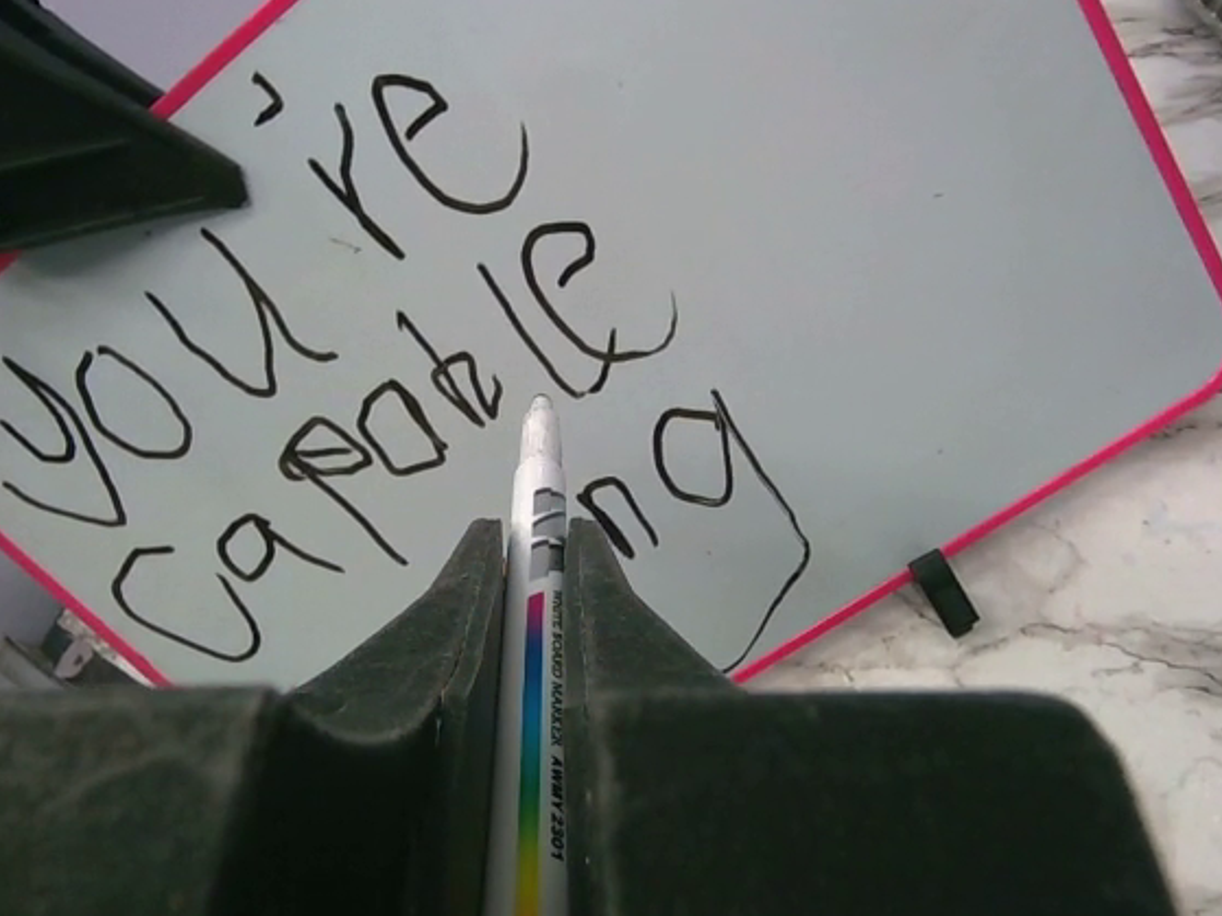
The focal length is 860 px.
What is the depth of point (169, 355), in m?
0.303
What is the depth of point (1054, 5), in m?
0.264
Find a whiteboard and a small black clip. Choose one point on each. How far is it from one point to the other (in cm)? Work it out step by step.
Whiteboard: pixel (794, 184), depth ~ 28.7 cm
Small black clip: pixel (934, 576), depth ~ 31.4 cm
Difference in the image plane ~ 14.8 cm
Depth difference = 31.4 - 28.7 = 2.7 cm
Distance = sqrt(difference in the image plane**2 + depth difference**2) = sqrt(14.8**2 + 2.7**2) = 15.0 cm
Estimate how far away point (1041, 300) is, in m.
0.303
